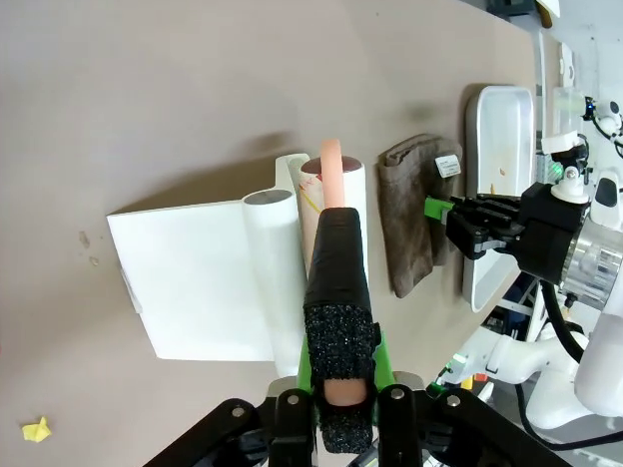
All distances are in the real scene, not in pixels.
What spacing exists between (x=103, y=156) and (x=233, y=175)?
0.292 feet

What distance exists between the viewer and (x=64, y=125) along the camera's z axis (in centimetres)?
15.8

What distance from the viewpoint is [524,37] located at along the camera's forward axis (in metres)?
0.597

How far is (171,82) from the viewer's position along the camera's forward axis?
195 millimetres

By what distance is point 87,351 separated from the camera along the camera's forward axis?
0.190m

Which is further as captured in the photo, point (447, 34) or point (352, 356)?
point (447, 34)

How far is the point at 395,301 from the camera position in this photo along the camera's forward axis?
16.46 inches

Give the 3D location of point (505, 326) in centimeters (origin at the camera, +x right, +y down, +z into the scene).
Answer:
(126.6, 60.5, 207.7)

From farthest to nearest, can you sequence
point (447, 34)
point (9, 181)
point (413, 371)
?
1. point (413, 371)
2. point (447, 34)
3. point (9, 181)

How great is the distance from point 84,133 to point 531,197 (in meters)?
0.353

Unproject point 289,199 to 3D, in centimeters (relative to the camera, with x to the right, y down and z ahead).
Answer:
(-1.0, -1.5, 16.1)

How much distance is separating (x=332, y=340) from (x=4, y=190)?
7.18 inches

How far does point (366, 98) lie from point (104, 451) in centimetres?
36.8

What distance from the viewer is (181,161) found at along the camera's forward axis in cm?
21.2

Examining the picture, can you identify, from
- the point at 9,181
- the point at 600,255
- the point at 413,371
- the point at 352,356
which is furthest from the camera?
the point at 413,371

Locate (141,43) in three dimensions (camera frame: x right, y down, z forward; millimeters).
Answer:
(-99, -111, 175)

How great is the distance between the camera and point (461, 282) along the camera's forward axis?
55.4cm

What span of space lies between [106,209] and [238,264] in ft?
0.280

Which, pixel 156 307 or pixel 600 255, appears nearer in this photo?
pixel 156 307

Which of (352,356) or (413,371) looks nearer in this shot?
(352,356)

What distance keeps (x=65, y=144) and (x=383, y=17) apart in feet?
0.973

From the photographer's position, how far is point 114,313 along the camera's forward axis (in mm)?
200

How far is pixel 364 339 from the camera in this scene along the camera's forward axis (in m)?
0.097
